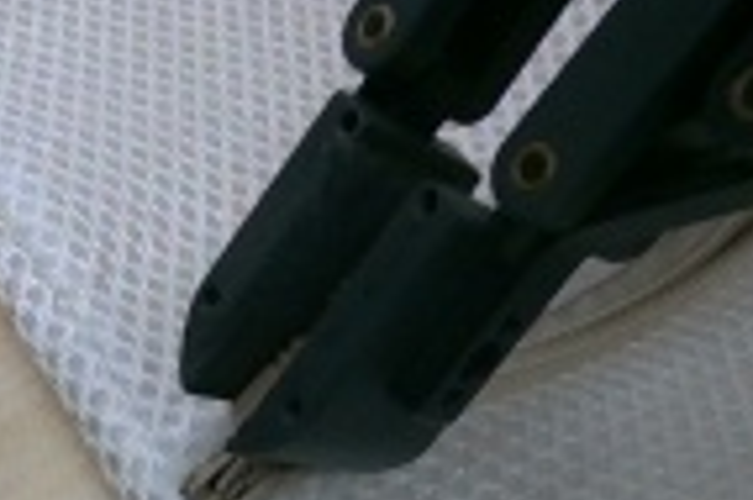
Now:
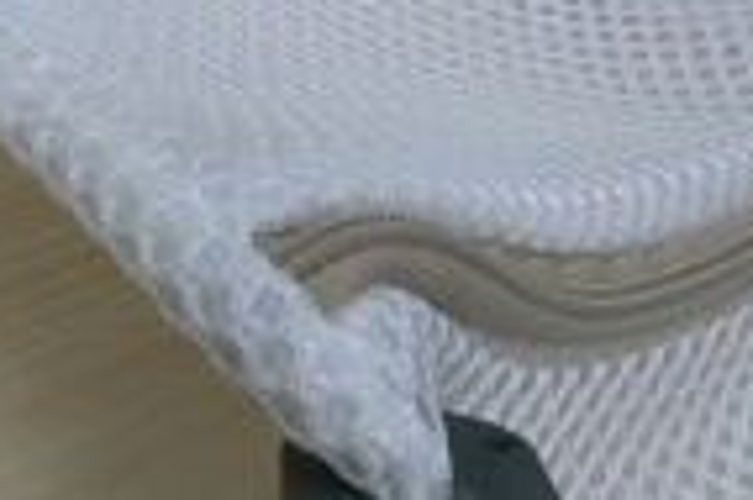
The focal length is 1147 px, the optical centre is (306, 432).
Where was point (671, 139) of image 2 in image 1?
hidden
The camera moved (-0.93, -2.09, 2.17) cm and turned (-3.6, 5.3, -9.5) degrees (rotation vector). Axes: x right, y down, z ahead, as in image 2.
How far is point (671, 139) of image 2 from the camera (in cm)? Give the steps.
Same point in image 1: hidden, so can't triangulate
Estimated depth ≈ 17.0 cm
